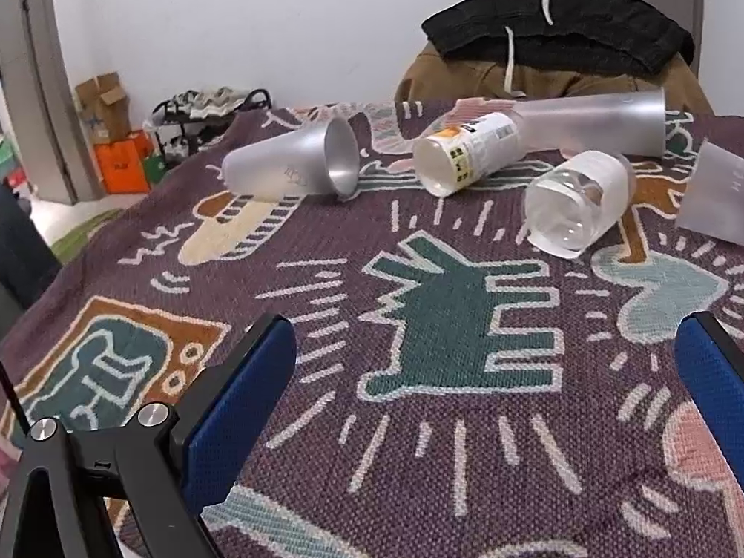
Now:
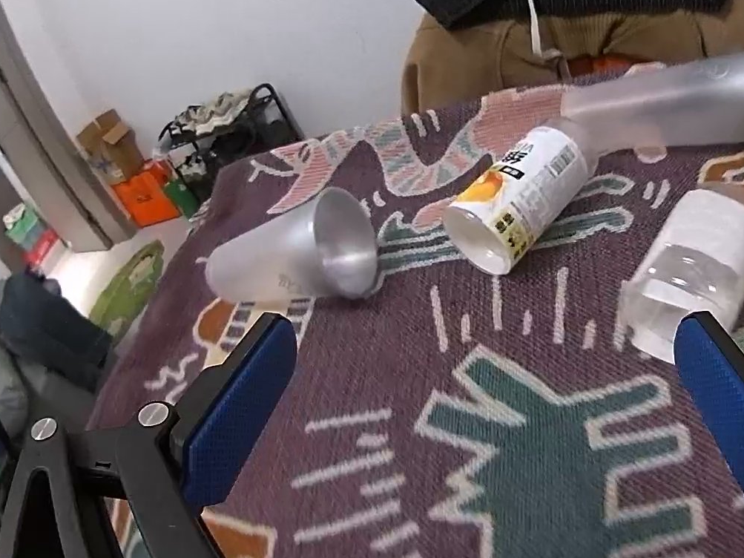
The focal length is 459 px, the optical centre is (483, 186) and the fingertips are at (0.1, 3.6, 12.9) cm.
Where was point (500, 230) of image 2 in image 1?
[452, 156]
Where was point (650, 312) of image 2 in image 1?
[545, 221]
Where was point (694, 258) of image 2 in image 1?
[571, 174]
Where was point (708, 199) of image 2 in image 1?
[593, 154]
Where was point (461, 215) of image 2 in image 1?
[428, 145]
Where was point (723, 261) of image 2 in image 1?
[593, 179]
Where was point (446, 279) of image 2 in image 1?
[405, 197]
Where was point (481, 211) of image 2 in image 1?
[442, 142]
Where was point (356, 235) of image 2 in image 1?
[347, 159]
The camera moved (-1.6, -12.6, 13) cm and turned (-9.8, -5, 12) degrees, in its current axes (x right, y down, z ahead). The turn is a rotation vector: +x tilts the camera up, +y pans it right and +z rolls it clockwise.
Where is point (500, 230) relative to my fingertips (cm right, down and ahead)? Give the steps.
In image 1: (452, 156)
Lens distortion: small
Without the rotation = (452, 156) rotated by (9.8, 5, -12) degrees = (478, 79)
Parallax in y = 79 - 230 = -151 px
Pixels from centre = 79 - 186 = -107 px
Depth = (focal length * move down - pixels from centre * move ahead) / parallax = (459 * (-12.6) - (-107) * 13) / (-151) = (-5783.4 - (-1391)) / (-151) = -4392.4 / (-151) = 29.1 cm
Right of the camera = (x - centre x) * depth / focal length = (500 - 483) * 29.1 / 459 = 1.1 cm
Down from the camera = (y - centre y) * depth / focal length = (230 - 186) * 29.1 / 459 = 2.8 cm
From the fingertips = (right, down, depth) - fingertips = (1.1, 2.8, 29.1) - (0.1, 3.6, 12.9) = (1.0, -0.8, 16.2) cm
Would the fingertips close on that exact spot? no
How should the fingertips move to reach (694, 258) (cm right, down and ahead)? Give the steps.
In image 1: (571, 174)
Lens distortion: noticeable, but triangulation still works here
Without the rotation = (571, 174) rotated by (9.8, 5, -12) degrees = (603, 70)
Parallax in y = 70 - 258 = -188 px
Pixels from centre = 70 - 186 = -116 px
Depth = (focal length * move down - pixels from centre * move ahead) / parallax = (459 * (-12.6) - (-116) * 13) / (-188) = (-5783.4 - (-1508)) / (-188) = -4275.4 / (-188) = 22.7 cm
Right of the camera ≈ 11.4 cm
Down from the camera ≈ 3.9 cm
From the fingertips = (right, down, depth) - fingertips = (11.4, 3.9, 22.7) - (0.1, 3.6, 12.9) = (11.3, 0.3, 9.8) cm
Would the fingertips close on that exact spot? no
